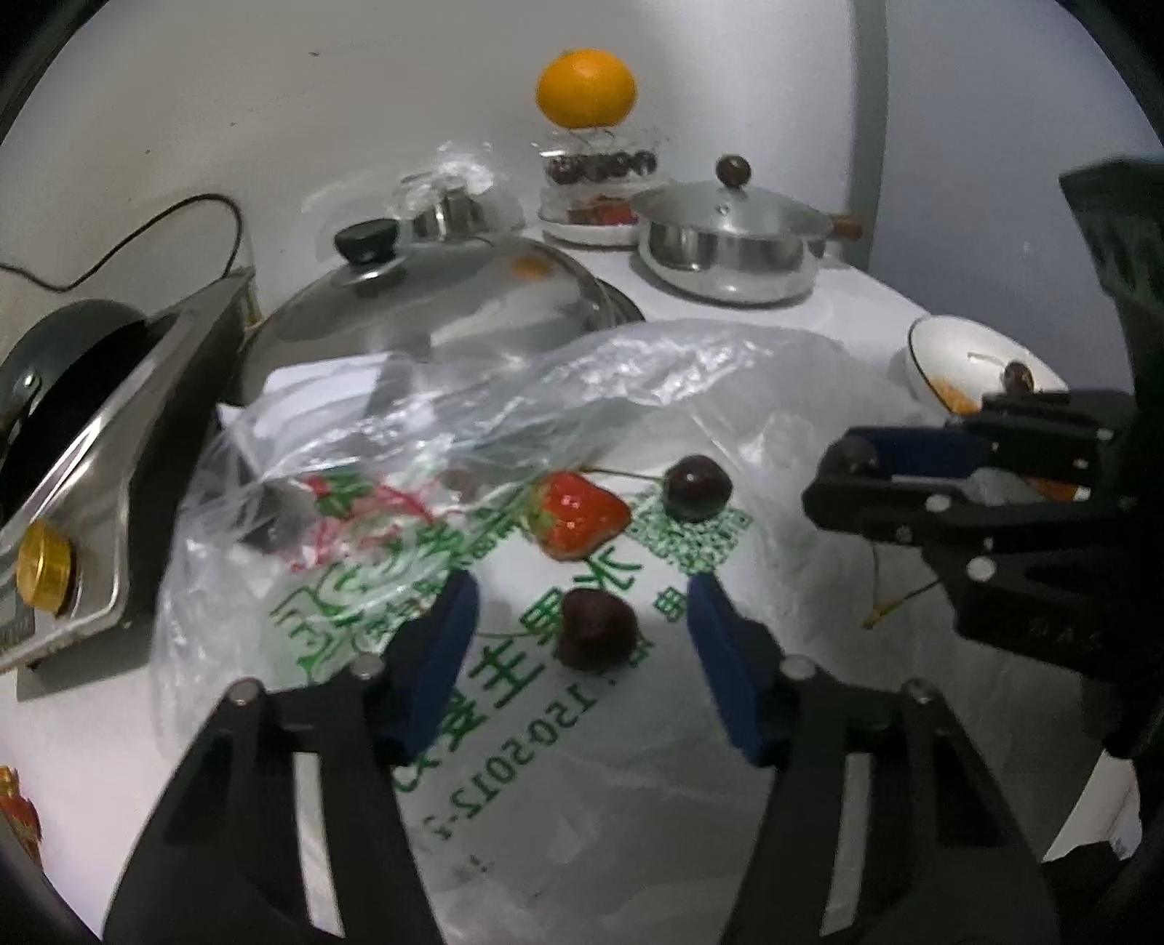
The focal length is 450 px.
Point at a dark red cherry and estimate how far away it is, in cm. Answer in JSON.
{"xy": [599, 629], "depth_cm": 13.0}
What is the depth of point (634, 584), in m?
0.163
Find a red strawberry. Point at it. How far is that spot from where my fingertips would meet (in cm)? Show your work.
Where the fingertips would meet: pixel (579, 585), depth ≈ 13.1 cm
Red strawberry: pixel (579, 515), depth ≈ 15.7 cm
Forward = object depth - fingertip depth = 15.7 - 13.1 = 2.6 cm
Right of the fingertips ≈ 0.0 cm
Down from the fingertips ≈ -1.9 cm
Distance = √(forward² + right² + down²) = √(2.6² + 0.0² + (-1.9)²) = 3.2 cm
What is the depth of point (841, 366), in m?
0.165
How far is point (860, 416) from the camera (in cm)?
15.5
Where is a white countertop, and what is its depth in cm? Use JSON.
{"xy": [837, 306], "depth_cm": 30.8}
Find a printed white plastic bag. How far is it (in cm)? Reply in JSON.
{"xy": [510, 728], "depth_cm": 12.8}
